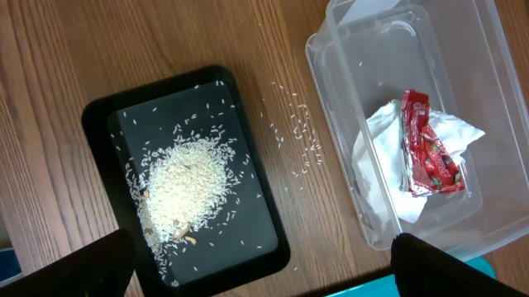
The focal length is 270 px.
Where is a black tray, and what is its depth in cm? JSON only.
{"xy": [107, 107], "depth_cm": 33.3}
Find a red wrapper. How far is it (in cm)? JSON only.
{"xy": [426, 144], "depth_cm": 33.2}
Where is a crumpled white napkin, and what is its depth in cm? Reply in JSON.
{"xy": [389, 153], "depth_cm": 34.8}
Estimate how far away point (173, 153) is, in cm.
35.6
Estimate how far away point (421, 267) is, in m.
0.079
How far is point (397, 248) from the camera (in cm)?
9.2
